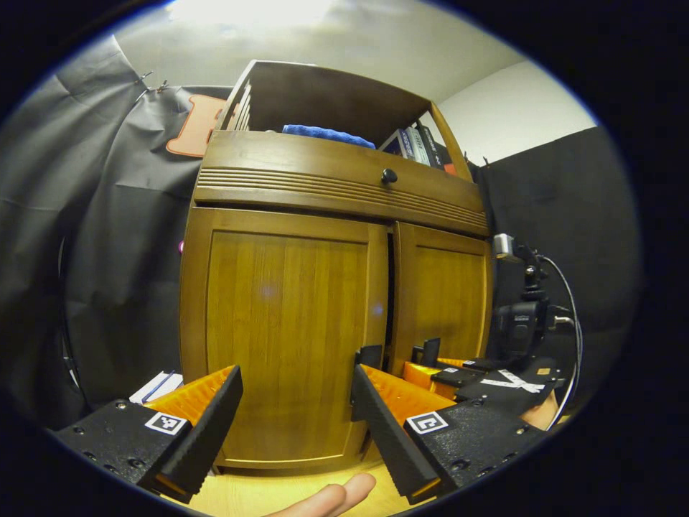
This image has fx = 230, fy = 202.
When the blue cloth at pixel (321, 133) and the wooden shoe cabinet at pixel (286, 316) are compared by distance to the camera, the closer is the wooden shoe cabinet.
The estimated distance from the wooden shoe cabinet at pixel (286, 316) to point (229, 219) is 0.147 m.
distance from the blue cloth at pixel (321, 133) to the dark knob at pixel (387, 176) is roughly 0.148 m
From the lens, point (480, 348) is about 0.378 m away.
